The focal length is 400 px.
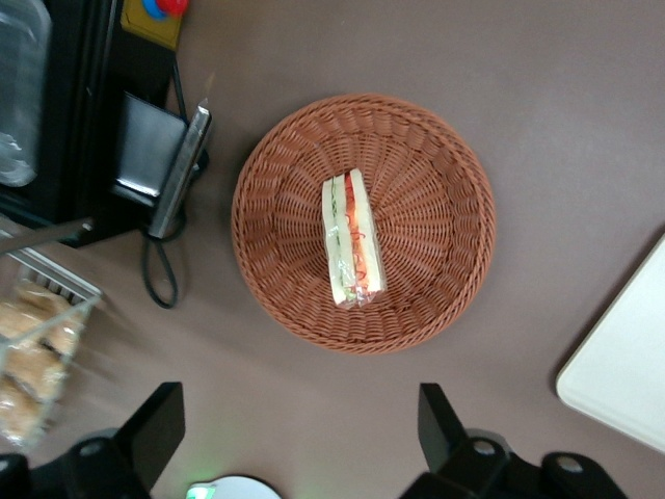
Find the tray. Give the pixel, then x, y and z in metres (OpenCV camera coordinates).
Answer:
(623, 374), at (0.356, 0.148, 0.494)

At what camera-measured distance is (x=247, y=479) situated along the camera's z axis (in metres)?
0.620

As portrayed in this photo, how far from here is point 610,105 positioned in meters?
0.423

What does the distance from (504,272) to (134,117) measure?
1.502ft

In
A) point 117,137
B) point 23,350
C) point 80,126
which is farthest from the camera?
point 23,350

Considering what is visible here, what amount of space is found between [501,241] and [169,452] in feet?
1.423

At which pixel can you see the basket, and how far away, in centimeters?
(435, 208), 46.4 centimeters

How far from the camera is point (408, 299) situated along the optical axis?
0.500 m

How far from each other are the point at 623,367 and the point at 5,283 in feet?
2.809

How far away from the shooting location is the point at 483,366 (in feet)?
1.713

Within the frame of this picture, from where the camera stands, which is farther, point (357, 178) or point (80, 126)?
point (357, 178)

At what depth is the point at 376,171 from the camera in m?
0.463

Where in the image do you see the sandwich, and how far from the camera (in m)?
(352, 237), 0.411 m

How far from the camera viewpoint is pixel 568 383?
507mm

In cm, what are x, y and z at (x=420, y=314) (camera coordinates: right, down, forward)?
(10.1, 7.1, 47.9)

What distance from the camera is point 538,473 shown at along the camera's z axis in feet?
0.305

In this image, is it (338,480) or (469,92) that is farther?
(338,480)

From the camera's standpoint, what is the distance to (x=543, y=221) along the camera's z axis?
0.464 meters

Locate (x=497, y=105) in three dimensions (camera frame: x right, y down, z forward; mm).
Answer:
(177, -164, 439)

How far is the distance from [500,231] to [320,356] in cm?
28.4
